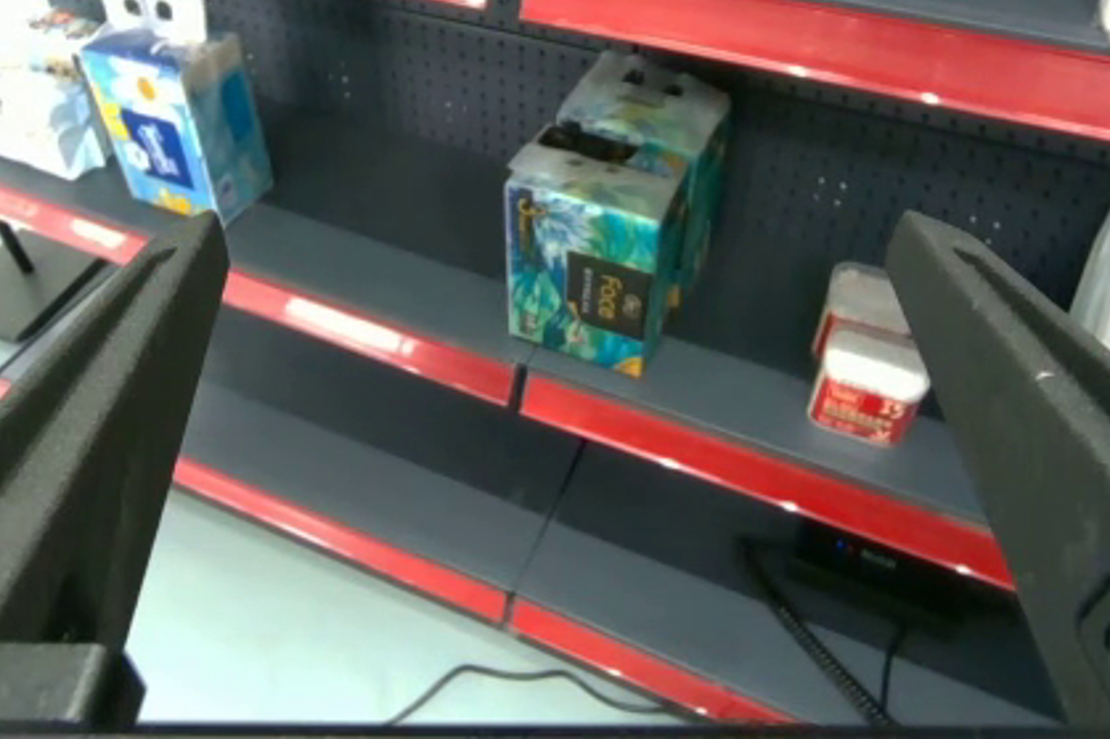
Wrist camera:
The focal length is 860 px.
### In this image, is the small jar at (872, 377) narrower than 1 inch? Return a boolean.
False

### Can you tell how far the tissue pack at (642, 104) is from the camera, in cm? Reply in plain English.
Looking through the camera, the tissue pack at (642, 104) is about 76.2 centimetres away.

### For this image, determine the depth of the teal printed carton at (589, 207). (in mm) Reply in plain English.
From the lens, the teal printed carton at (589, 207) is about 675 millimetres away.

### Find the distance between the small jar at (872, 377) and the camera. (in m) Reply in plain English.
The small jar at (872, 377) has a depth from the camera of 0.697 metres.

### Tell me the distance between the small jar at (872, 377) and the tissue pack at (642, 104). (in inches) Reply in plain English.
A string stretched from the small jar at (872, 377) to the tissue pack at (642, 104) would measure 11.9 inches.

